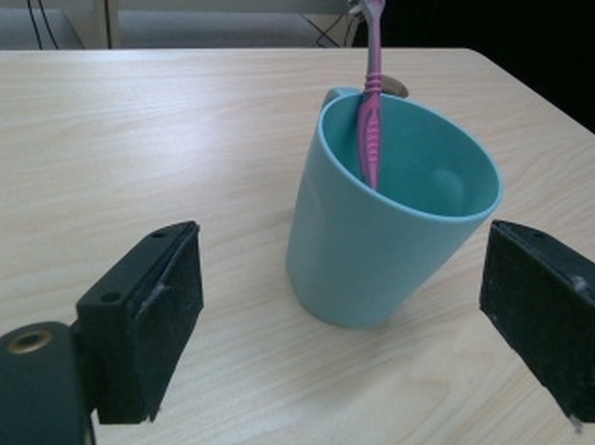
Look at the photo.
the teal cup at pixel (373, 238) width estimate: 7.4 cm
